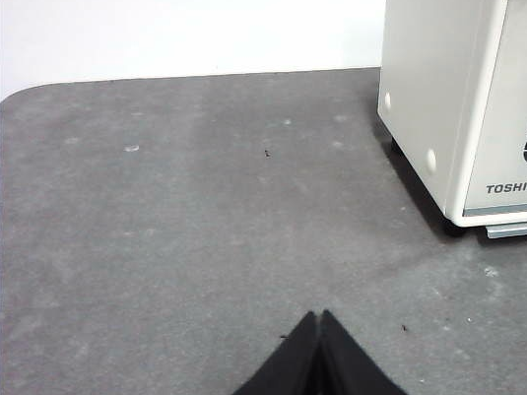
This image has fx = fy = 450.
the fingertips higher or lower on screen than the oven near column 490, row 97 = Lower
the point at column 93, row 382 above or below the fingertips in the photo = Below
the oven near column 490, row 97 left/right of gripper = Right
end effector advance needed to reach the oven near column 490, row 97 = 17.1 cm
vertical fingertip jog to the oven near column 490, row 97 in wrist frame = Up 4.3 cm
